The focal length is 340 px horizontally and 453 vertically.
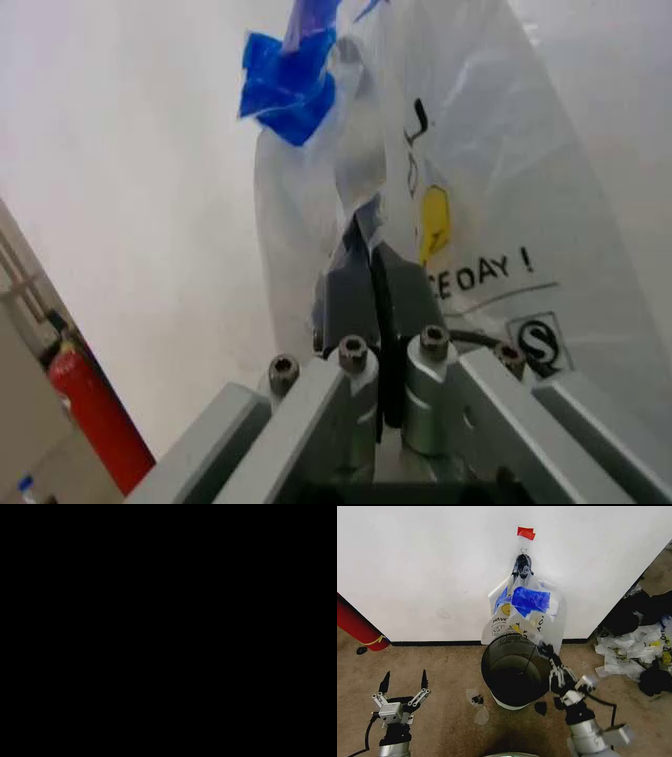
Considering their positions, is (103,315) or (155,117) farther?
(103,315)

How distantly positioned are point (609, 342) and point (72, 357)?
40.74 inches

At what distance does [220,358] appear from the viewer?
2.165 feet

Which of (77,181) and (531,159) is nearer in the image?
(531,159)

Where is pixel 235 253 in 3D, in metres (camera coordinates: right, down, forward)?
(-0.164, -0.001, 0.574)

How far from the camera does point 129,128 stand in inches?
22.16

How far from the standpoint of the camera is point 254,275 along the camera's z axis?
1.891 feet

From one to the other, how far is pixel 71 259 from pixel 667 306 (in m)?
0.99

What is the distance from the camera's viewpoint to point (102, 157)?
599 millimetres

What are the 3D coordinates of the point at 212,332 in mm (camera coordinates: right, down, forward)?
(-230, 112, 647)

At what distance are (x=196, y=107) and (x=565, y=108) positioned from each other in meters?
0.49

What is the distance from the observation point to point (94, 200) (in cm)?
63.5

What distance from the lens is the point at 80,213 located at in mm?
655

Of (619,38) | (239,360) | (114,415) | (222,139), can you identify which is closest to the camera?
(619,38)

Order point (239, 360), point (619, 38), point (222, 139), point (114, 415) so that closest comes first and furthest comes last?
point (619, 38) < point (222, 139) < point (239, 360) < point (114, 415)

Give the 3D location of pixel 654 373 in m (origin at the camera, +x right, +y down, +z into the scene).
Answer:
(0.397, 0.111, 0.416)

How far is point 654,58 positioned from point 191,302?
69.6 centimetres

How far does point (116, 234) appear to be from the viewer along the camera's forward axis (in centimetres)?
64.5

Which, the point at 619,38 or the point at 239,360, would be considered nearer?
the point at 619,38

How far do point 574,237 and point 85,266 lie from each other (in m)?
0.85

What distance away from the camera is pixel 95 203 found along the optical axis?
0.64 meters

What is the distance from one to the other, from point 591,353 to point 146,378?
2.677 ft

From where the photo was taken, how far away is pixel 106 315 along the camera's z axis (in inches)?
28.55
